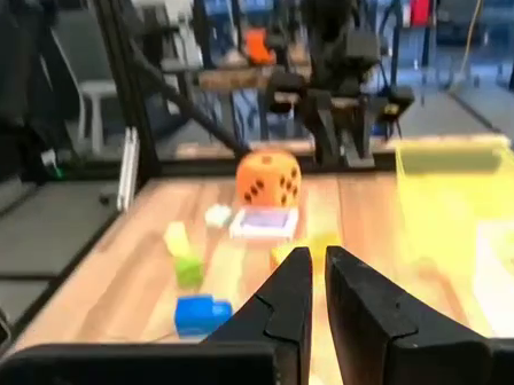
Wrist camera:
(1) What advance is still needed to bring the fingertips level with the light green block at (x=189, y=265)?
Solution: The approach depth from the fingertips to the light green block at (x=189, y=265) is about 315 mm.
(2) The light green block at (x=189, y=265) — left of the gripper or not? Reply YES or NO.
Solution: YES
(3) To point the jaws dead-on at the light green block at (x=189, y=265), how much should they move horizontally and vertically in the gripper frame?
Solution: To center the light green block at (x=189, y=265) on the tool axis, the gripper moves 134 mm left and 180 mm down.
